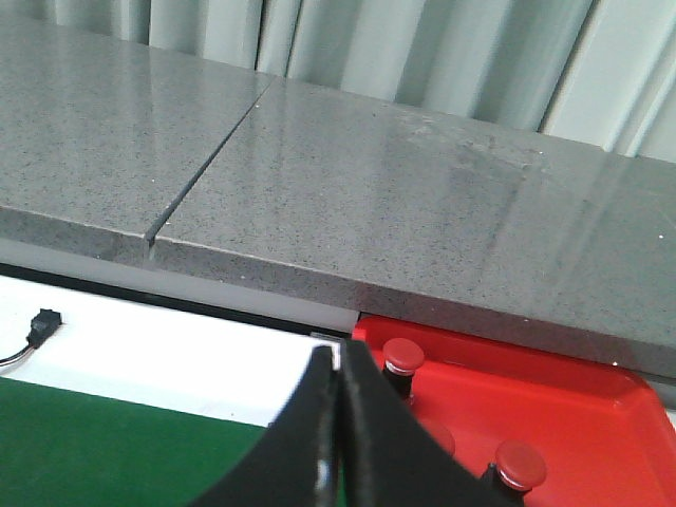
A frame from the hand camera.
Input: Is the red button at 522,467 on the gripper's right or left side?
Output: right
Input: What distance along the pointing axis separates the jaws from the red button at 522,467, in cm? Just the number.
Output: 21.1
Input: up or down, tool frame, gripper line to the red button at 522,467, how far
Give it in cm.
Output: down by 22.5
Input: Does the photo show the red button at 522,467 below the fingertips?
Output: yes
